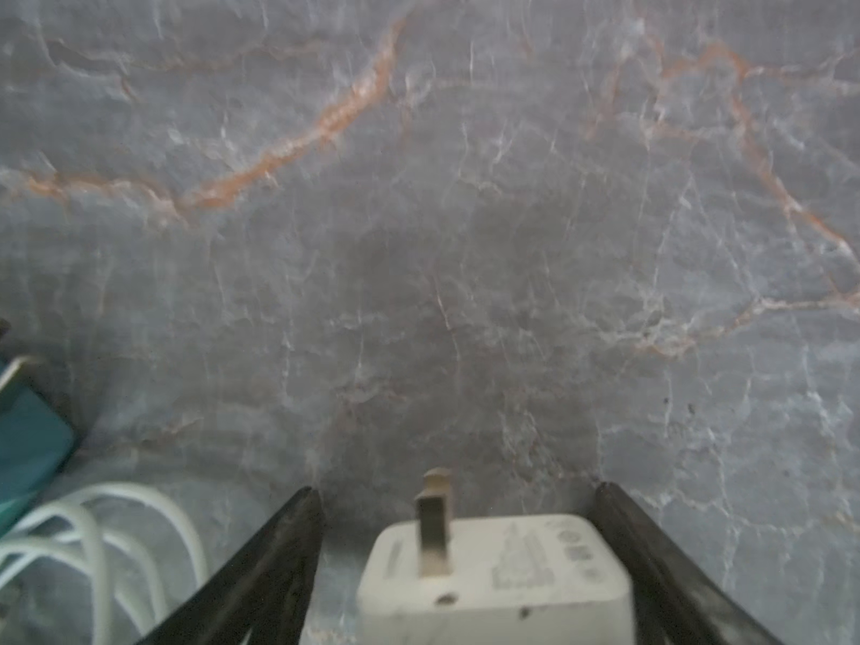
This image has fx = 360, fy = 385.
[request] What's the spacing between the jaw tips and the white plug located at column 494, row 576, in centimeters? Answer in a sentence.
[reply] The separation between the fingertips and the white plug located at column 494, row 576 measures 2.5cm.
